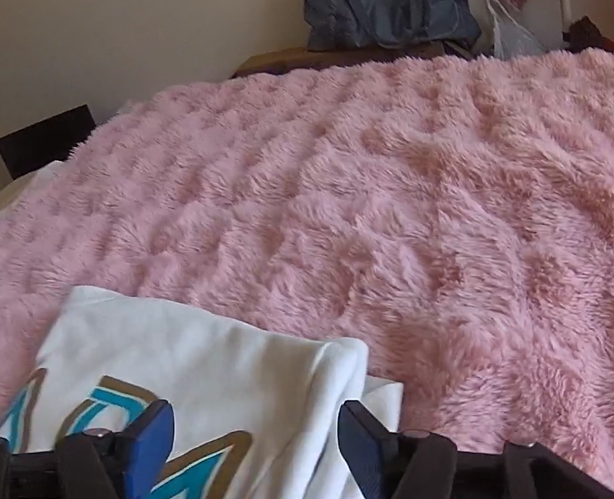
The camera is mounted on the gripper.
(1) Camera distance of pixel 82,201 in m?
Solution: 0.576m.
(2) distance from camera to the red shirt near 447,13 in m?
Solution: Not in the image.
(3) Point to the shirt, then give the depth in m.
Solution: 251,374, 0.258m
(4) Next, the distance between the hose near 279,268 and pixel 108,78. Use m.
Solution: No hose in this image.
